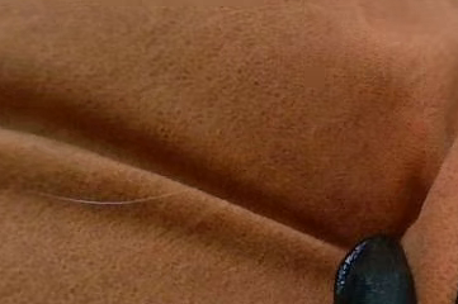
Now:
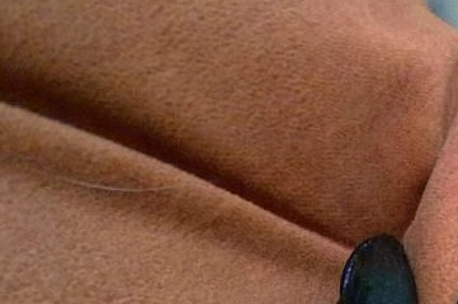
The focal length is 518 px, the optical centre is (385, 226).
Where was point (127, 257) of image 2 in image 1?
moved
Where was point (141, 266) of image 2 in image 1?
moved
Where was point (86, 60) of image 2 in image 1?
moved
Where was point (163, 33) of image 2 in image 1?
moved
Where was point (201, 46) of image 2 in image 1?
moved
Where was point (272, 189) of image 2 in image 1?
moved
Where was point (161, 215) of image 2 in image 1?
moved
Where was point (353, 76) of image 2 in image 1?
moved
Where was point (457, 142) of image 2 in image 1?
moved
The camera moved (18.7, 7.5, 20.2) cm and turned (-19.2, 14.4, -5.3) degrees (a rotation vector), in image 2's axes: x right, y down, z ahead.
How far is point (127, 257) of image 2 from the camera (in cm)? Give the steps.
Match in image 1: it moved, so can't triangulate
Estimated depth ~ 7.0 cm
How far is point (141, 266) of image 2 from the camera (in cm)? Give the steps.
Match in image 1: it moved, so can't triangulate
Estimated depth ~ 7.1 cm
